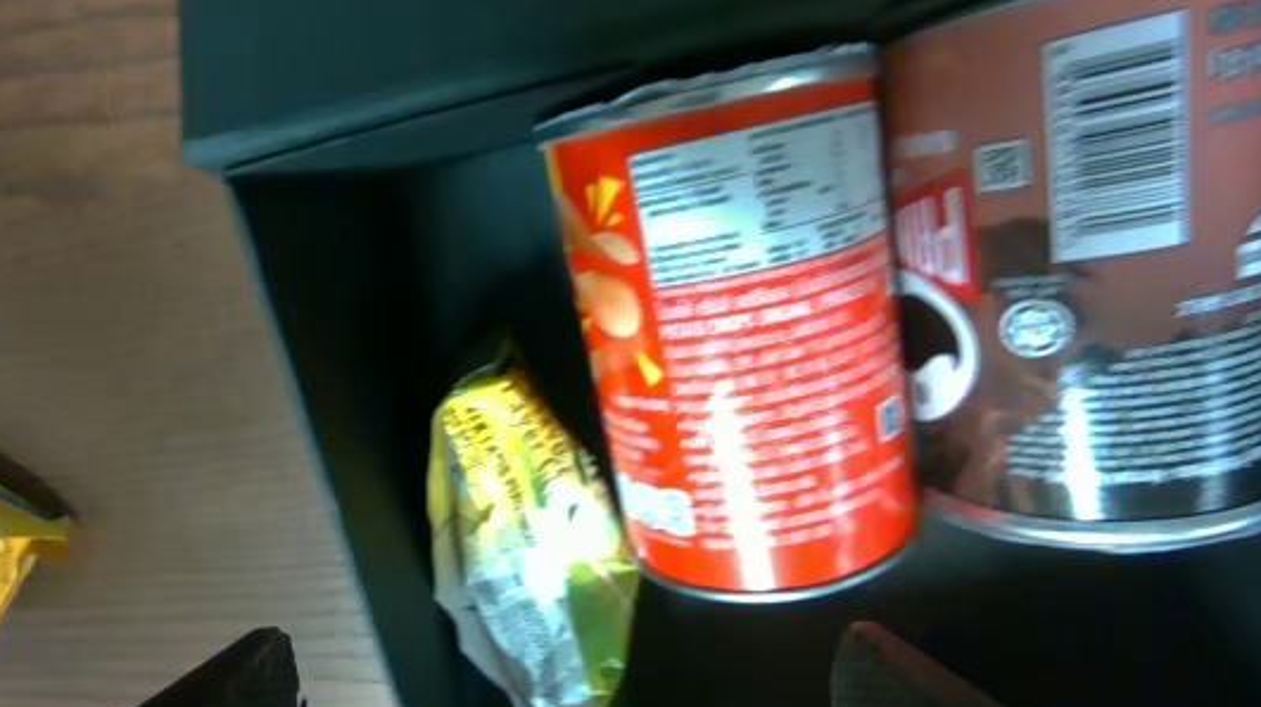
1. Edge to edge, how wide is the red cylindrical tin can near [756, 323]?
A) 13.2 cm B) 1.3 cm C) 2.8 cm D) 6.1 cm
D
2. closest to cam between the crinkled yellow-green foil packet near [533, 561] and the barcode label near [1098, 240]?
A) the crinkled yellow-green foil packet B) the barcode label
B
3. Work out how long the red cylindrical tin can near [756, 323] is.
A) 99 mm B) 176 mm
A
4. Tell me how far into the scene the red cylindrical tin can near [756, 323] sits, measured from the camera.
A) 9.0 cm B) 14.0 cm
B
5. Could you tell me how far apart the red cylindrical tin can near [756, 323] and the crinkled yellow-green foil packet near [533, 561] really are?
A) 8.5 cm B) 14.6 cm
A
